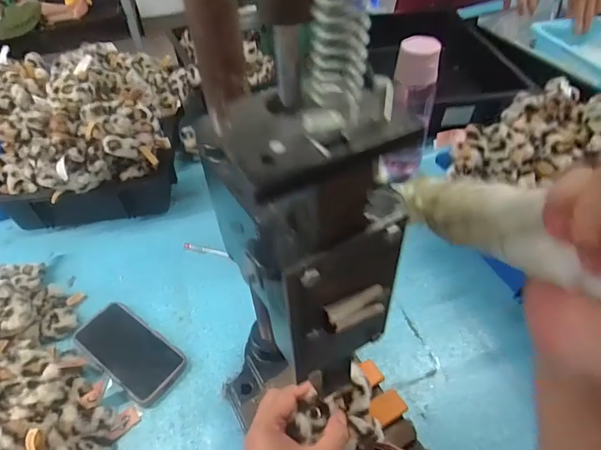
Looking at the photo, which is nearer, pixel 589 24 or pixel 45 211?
pixel 45 211

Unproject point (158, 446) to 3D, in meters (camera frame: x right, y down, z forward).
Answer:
(-0.170, 0.264, 0.470)

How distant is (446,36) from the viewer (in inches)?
43.67

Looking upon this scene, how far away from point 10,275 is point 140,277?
19.8 centimetres

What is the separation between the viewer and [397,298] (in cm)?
60.6

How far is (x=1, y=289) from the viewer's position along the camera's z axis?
0.564m

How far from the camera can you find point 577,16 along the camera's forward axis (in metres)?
1.128

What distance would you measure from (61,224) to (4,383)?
0.346 meters

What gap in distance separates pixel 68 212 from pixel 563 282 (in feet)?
2.475

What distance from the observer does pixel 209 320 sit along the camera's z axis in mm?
590

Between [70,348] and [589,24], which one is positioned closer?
[70,348]

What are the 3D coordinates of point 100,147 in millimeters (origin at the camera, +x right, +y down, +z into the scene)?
(-328, -125, 661)

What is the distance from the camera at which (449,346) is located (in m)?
0.553

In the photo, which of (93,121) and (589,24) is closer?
(93,121)

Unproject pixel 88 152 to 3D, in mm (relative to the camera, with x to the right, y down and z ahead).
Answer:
(-344, -116, 653)

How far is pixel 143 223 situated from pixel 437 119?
633mm

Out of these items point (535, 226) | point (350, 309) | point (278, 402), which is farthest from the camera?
point (278, 402)

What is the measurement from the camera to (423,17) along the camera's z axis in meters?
1.136

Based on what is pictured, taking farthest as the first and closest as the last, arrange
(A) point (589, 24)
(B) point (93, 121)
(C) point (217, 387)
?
(A) point (589, 24) → (B) point (93, 121) → (C) point (217, 387)

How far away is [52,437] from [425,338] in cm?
46.9

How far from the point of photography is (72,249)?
711 millimetres

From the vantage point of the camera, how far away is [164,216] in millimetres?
756

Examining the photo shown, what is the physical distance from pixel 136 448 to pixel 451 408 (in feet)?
1.239
